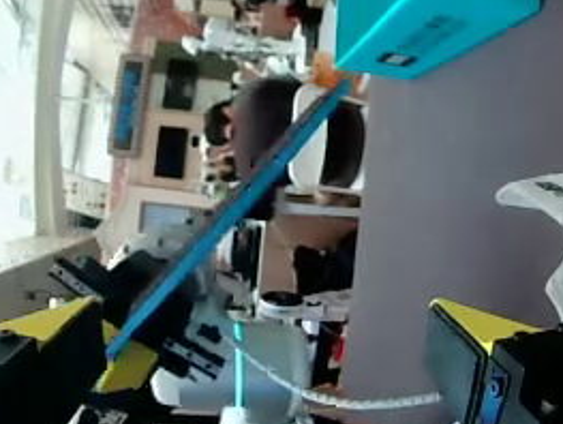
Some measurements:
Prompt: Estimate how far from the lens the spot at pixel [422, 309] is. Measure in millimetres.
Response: The camera is 648 mm from the spot at pixel [422, 309].

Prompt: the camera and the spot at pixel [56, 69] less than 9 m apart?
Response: Yep

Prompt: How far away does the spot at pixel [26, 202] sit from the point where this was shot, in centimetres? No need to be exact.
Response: Roughly 724 cm from the viewpoint.

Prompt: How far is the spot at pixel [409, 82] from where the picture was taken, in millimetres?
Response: Depth: 744 mm.

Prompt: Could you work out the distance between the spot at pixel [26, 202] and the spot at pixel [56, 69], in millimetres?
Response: About 2483 mm.

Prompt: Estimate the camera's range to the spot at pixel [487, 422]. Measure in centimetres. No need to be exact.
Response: Roughly 8 cm from the viewpoint.

